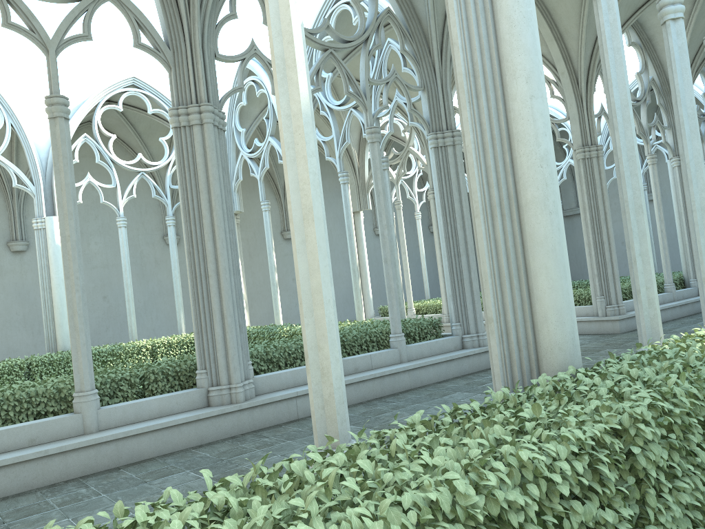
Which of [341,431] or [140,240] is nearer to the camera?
[341,431]

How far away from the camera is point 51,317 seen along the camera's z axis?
1416cm

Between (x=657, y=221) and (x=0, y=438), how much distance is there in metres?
14.7

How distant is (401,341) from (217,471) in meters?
4.22

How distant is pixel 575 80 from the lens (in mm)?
13346

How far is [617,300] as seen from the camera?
13.2m

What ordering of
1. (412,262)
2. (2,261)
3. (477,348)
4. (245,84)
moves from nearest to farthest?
1. (477,348)
2. (245,84)
3. (2,261)
4. (412,262)

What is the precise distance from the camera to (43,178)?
1457 centimetres

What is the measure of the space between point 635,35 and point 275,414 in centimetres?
1370

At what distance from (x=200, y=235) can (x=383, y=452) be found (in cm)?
566

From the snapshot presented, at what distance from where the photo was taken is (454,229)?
10408 millimetres

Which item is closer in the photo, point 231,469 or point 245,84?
point 231,469

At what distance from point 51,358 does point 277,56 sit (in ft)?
40.2

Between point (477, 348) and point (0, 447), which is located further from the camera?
point (477, 348)

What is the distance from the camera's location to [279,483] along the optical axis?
2.30 metres

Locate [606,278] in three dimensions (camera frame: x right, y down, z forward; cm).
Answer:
(550, 31, 1321)

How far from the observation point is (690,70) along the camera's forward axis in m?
5.94

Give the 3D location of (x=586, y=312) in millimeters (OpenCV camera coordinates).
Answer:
(5257, 1076, 13731)

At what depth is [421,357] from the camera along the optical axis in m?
9.67

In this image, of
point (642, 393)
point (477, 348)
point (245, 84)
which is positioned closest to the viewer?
point (642, 393)

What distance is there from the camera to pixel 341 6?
491 inches

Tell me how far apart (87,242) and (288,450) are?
1495cm

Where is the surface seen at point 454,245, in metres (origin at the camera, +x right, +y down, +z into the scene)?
(1.73, -0.32, 10.38)
